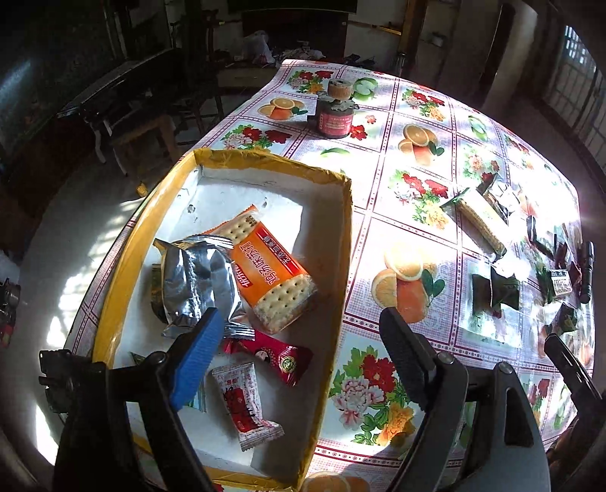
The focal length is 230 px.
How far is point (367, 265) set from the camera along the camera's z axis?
226mm

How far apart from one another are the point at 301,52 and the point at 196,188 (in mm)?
2157

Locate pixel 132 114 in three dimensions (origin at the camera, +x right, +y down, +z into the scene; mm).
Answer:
(-1120, -904, 1049)

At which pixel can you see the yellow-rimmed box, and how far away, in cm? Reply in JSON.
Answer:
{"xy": [343, 242], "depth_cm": 20.0}

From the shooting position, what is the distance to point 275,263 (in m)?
0.199

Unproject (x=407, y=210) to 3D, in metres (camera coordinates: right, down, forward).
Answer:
(0.131, -0.048, 0.262)

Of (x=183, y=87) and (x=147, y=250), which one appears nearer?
(x=147, y=250)

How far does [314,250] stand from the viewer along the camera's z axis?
230 mm

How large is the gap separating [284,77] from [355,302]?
50.2 centimetres

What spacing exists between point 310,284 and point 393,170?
8.30 inches

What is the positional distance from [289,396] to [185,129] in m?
2.000

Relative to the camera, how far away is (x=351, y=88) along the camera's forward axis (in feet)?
0.842

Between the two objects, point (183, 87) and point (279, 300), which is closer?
point (279, 300)

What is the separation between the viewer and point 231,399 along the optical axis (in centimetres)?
14.5

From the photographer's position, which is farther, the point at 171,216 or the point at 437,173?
the point at 437,173

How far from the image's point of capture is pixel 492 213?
0.241m

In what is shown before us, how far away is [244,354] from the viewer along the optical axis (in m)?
0.177

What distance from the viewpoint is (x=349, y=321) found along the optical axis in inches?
7.81
